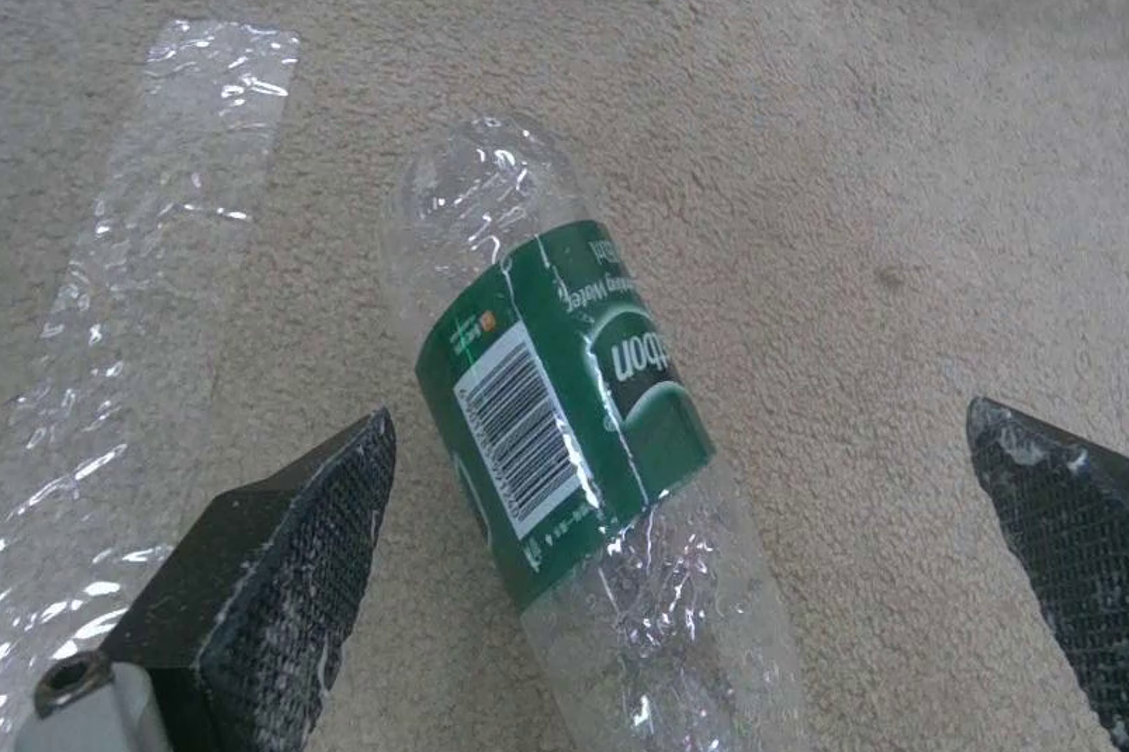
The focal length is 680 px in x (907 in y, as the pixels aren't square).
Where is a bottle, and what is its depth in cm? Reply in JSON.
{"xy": [615, 520], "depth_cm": 15.2}
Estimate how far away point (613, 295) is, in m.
0.166
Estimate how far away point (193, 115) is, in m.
0.242
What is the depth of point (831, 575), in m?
0.225
